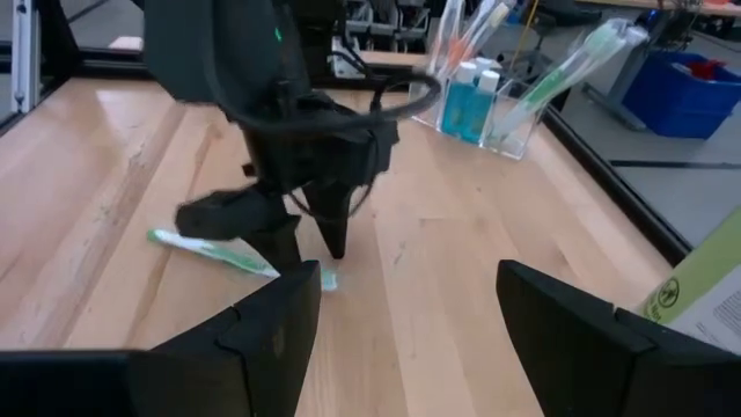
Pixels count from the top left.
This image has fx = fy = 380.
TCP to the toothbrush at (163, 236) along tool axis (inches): 8.0
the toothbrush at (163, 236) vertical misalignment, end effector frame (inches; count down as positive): 3.2
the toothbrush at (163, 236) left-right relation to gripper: left
